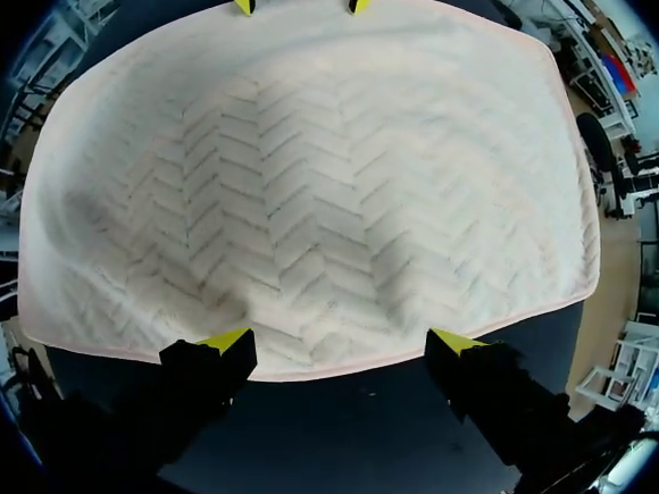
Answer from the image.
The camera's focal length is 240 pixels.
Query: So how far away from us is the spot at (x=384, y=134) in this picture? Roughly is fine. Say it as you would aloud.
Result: fourteen centimetres
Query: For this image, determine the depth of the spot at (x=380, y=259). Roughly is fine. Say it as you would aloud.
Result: thirteen centimetres
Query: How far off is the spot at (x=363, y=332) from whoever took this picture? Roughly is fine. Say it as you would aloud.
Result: thirteen centimetres
